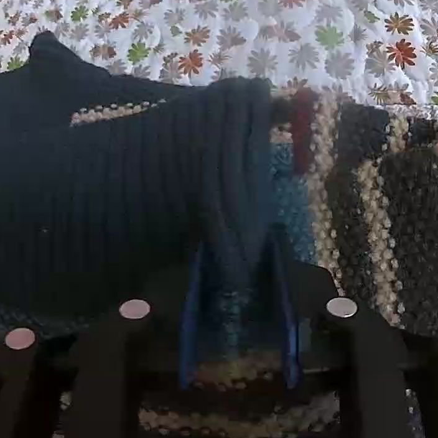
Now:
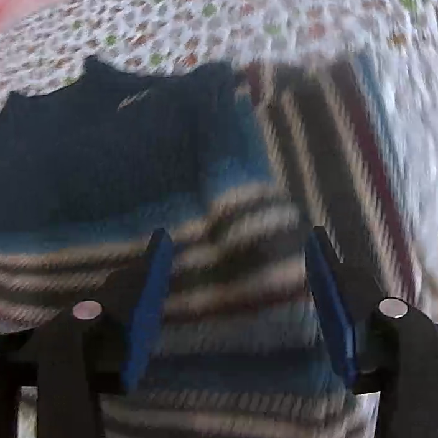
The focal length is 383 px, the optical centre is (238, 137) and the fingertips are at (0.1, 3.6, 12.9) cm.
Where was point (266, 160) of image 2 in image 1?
[314, 256]
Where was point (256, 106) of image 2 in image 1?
[306, 169]
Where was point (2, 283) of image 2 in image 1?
out of view
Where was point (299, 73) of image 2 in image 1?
[378, 121]
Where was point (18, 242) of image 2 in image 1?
out of view
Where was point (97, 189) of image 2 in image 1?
[39, 235]
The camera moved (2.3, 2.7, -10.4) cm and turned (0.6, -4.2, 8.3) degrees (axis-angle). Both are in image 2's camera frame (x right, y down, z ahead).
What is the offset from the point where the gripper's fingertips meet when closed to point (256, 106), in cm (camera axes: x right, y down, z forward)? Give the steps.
In image 1: (306, 169)
Lens distortion: small
Without the rotation = (306, 169) rotated by (-0.6, 4.2, -8.3) degrees = (340, 161)
Disparity in x = 340 - 256 = 84 px
Pixels from centre = 340 - 238 = 102 px
Depth = (focal length * move right - pixels from centre * move ahead) / disparity = (383 * 2.3 - 102 * (-10.4)) / 84 = (880.9 - (-1060.8)) / 84 = 1941.7 / 84 = 23.1 cm
Right of the camera = (x - centre x) * depth / focal length = (256 - 238) * 23.1 / 383 = 1.1 cm
Down from the camera = (y - centre y) * depth / focal length = (106 - 137) * 23.1 / 383 = -1.9 cm
From the fingertips = (right, down, depth) - fingertips = (1.1, -1.9, 23.1) - (0.1, 3.6, 12.9) = (1.0, -5.5, 10.2) cm
Between the fingers? no
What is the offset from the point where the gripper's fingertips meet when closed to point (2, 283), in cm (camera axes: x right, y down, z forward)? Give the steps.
In image 1: out of view, so can't triangulate
Depth by eye ≈ 26.1 cm
Right of the camera ≈ -19.9 cm
Down from the camera ≈ 12.3 cm
From the fingertips = (right, down, depth) - fingertips = (-19.9, 12.3, 26.1) - (0.1, 3.6, 12.9) = (-20.0, 8.7, 13.2) cm
Between the fingers? no
